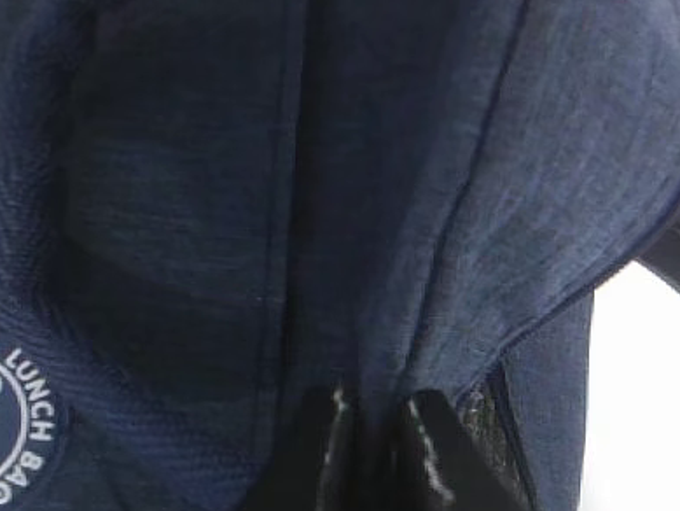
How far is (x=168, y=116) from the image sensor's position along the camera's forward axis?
14.2 cm

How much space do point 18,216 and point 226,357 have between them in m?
0.04

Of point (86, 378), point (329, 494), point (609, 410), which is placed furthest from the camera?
point (609, 410)

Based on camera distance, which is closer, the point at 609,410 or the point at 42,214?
the point at 42,214

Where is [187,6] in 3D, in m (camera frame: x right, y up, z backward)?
(-0.025, 0.041, -0.142)

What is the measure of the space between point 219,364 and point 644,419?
1.130 feet

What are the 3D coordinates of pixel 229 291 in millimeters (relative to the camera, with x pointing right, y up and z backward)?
(-18, -6, -142)

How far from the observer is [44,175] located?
0.14m

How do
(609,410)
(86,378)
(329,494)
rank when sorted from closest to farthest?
(329,494), (86,378), (609,410)

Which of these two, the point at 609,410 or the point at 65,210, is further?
the point at 609,410

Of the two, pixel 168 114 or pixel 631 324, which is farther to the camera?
pixel 631 324

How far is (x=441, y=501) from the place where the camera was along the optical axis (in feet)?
0.29

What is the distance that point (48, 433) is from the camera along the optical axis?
139 millimetres

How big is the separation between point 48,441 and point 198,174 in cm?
4.9

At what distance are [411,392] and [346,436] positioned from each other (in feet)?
0.04

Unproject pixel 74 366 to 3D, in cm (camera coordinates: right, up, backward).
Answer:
(-4.1, -1.7, -13.5)

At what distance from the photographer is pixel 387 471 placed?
10.4 centimetres

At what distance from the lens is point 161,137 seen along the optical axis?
0.466ft

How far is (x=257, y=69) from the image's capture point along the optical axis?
5.63 inches

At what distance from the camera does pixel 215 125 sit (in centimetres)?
14.3

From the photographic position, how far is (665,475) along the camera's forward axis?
439 mm

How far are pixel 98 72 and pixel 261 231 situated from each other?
0.04m

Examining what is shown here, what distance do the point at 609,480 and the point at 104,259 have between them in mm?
346
